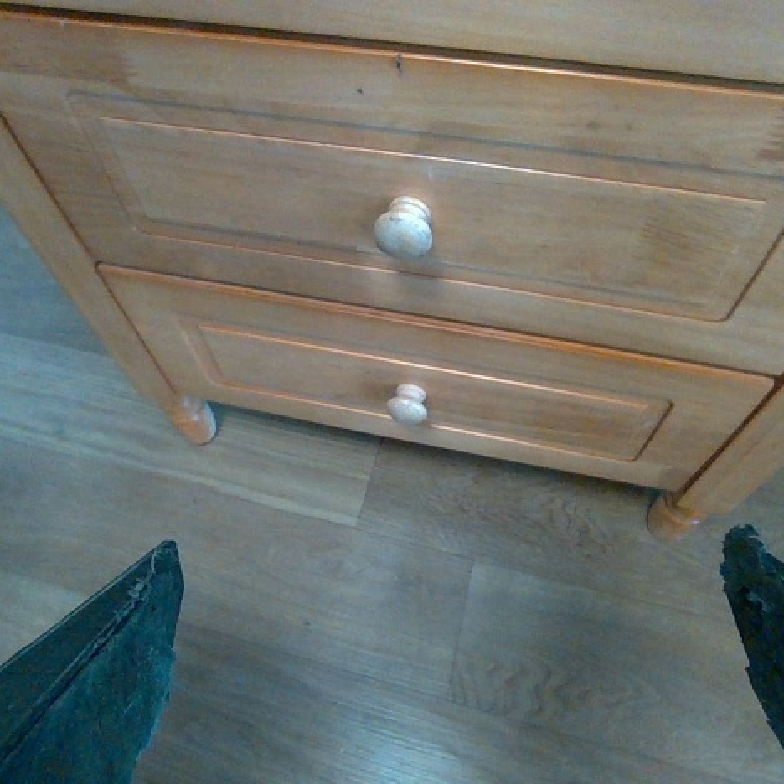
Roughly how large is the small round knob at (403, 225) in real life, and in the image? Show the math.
True size ≈ 2.6 cm
Edges: (403, 196), (403, 258)
Size in pixels = 258 − 196 = 62 px
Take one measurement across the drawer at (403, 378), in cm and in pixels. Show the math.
True size ≈ 37.3 cm
Edges: (139, 332), (730, 435)
Size in pixels = √((730 − 139)² + (435 − 332)²) = 600 px
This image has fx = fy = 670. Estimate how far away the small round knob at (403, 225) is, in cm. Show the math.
Depth = focal length × true size / size in pixels = 670 × 2.6 / 62 = 28.1 cm
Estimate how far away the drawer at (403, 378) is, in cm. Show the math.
Depth = focal length × true size / size in pixels = 670 × 37.3 / 600 = 41.7 cm
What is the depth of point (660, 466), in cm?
43.2
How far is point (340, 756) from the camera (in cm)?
47.9
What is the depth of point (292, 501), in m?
0.58
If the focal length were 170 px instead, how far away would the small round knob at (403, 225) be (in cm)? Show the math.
Depth = focal length × true size / size in pixels = 170 × 2.6 / 62 = 7.1 cm
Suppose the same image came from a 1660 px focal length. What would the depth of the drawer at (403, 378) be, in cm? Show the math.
Depth = focal length × true size / size in pixels = 1660 × 37.3 / 600 = 103.2 cm
